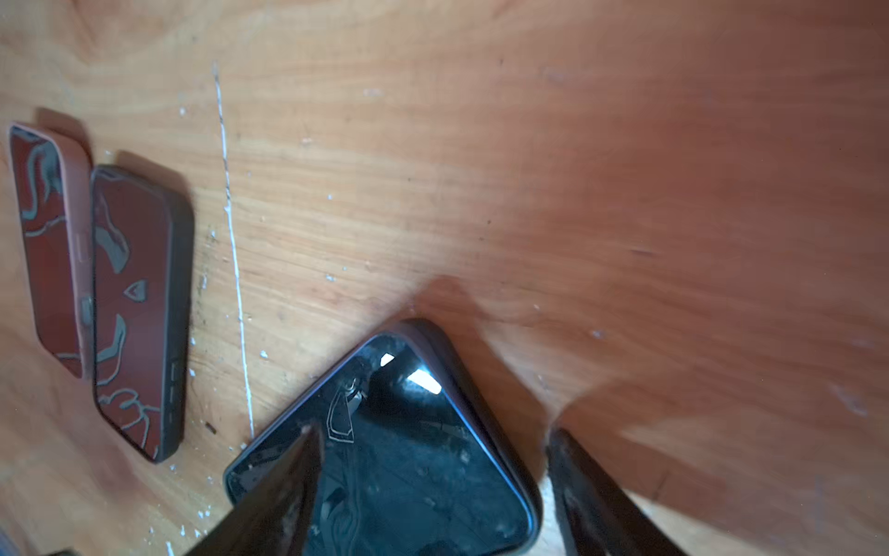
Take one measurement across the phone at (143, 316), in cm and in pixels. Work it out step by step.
Physical size ≈ 15.1 cm
Endpoints: (142, 178), (145, 456)
Apparent size = √((145 − 142)² + (456 − 178)²) = 278 px
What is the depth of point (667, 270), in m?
0.08
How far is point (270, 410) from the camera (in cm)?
14.9
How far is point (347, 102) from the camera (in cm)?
10.8
